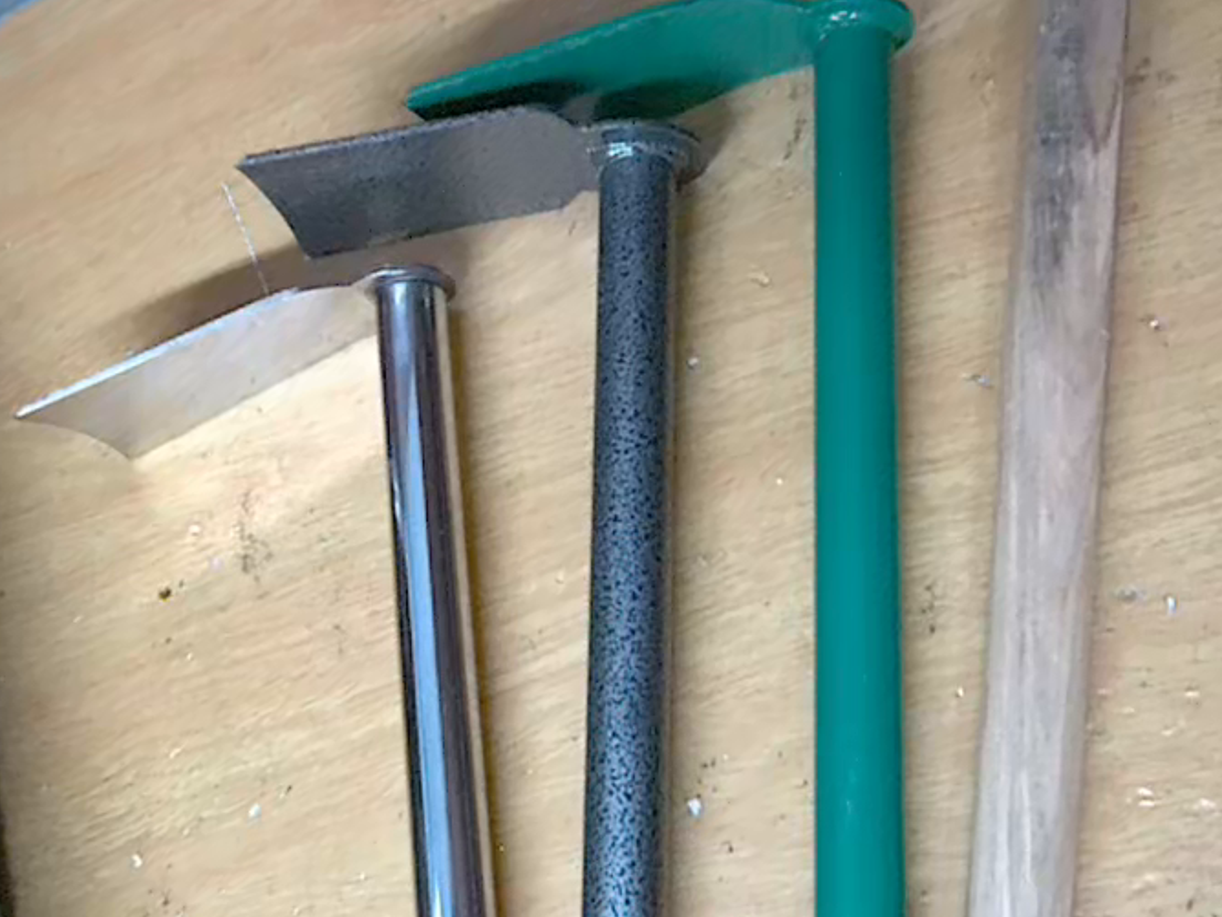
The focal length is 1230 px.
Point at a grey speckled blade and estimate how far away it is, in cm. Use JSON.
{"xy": [421, 178], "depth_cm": 35.9}
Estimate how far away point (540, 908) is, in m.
0.341
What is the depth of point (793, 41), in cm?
34.8
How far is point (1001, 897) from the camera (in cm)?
27.9
